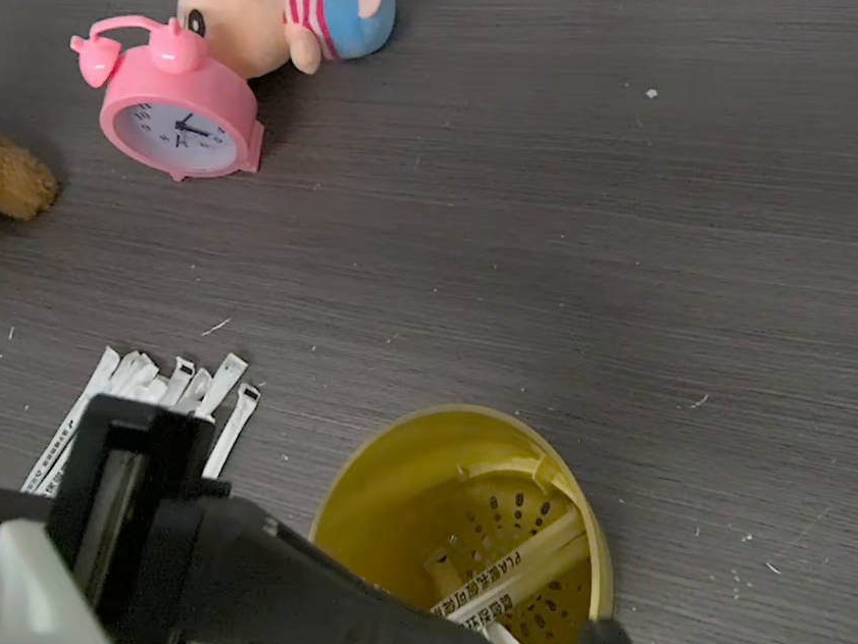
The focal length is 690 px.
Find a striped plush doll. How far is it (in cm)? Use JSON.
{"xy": [273, 5], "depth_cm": 51.0}
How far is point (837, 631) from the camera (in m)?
0.347
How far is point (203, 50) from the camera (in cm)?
47.0
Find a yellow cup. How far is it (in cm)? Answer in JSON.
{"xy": [457, 481], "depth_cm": 30.1}
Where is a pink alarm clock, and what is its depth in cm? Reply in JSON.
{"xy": [178, 111], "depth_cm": 48.6}
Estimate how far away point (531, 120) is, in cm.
51.1
